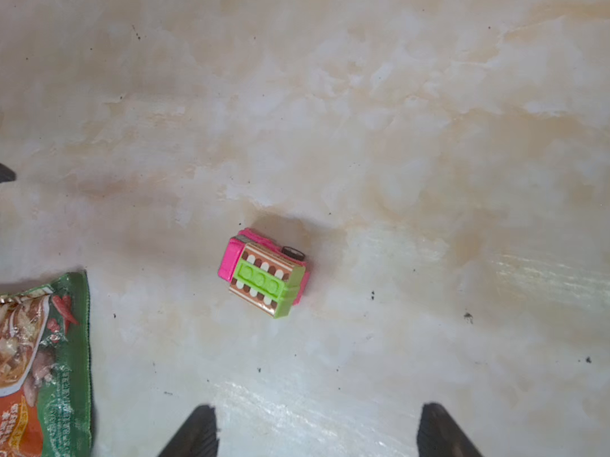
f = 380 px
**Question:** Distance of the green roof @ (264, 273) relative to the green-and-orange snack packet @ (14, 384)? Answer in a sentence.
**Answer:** It comes to 8.6 inches.

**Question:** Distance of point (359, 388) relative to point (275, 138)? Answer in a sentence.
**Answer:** It comes to 5.3 inches.

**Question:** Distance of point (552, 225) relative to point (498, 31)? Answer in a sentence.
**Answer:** It comes to 3.5 inches.

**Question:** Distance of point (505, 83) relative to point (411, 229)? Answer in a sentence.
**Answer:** It comes to 3.0 inches.

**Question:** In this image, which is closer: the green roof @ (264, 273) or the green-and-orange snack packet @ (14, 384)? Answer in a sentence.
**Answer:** The nearer one is the green roof.

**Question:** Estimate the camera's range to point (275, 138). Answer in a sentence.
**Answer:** Point (275, 138) sits about 8.7 inches away.

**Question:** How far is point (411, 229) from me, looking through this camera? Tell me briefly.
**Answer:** 7.4 inches or so.

